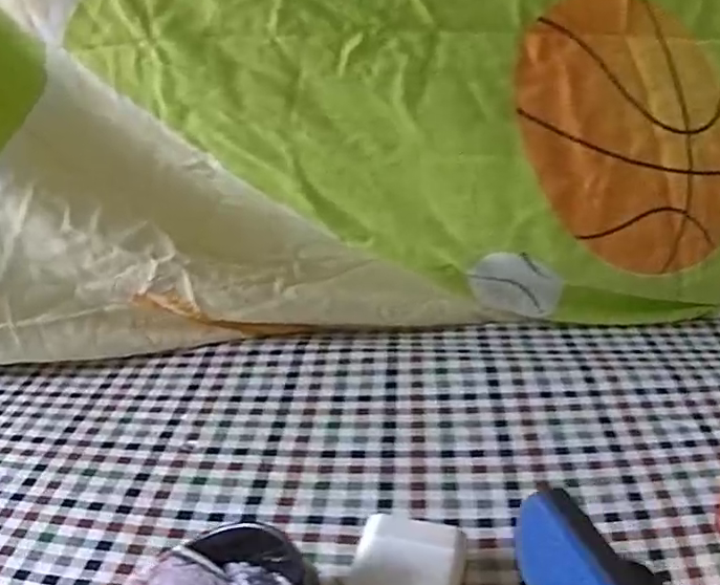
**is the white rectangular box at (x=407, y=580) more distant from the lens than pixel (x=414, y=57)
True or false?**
False.

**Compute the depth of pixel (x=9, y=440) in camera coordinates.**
30.3 cm.

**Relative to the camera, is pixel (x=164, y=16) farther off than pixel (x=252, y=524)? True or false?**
True.

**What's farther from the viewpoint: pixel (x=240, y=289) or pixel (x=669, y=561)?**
Pixel (x=240, y=289).

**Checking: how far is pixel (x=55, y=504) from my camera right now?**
25.7 cm.

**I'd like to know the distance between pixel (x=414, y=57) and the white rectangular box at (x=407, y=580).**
24.3 cm.

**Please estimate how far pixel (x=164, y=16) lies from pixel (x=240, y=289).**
16.6 cm.

